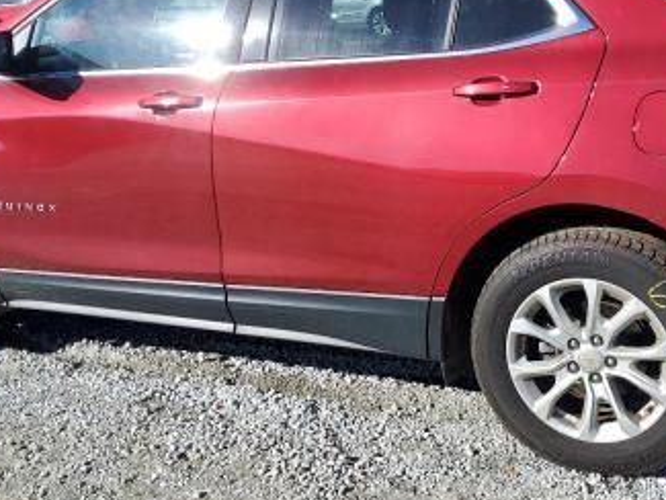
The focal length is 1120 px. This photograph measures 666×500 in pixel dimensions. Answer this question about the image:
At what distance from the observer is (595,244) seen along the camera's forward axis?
3412 millimetres

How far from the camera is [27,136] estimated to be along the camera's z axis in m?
4.35

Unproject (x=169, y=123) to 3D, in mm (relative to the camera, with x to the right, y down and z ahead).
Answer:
(-582, -449, 4020)

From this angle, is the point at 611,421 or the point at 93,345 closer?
the point at 611,421

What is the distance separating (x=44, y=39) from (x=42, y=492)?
1.78 m

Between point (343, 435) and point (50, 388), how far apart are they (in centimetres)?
125

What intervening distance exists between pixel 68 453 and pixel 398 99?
165 centimetres

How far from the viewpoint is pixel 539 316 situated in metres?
3.57

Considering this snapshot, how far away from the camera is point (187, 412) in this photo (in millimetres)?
4201

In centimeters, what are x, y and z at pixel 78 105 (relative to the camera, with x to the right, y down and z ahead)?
(-94, -54, 422)

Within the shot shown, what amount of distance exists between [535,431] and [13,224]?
2.19 metres

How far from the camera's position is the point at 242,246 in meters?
4.00

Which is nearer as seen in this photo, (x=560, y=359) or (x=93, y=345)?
(x=560, y=359)

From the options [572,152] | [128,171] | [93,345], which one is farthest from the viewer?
[93,345]

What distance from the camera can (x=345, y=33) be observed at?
3.82 m

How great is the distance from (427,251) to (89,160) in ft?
4.49

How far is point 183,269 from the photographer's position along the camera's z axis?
4.16 meters

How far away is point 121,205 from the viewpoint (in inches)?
165

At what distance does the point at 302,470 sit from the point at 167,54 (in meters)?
1.58

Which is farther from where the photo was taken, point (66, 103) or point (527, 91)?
point (66, 103)

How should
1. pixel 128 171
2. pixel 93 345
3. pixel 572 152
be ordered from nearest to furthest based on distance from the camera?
pixel 572 152 < pixel 128 171 < pixel 93 345

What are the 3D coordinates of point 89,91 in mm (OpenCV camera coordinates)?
(-906, -592, 4220)

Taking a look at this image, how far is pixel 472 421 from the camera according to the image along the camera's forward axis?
4050mm
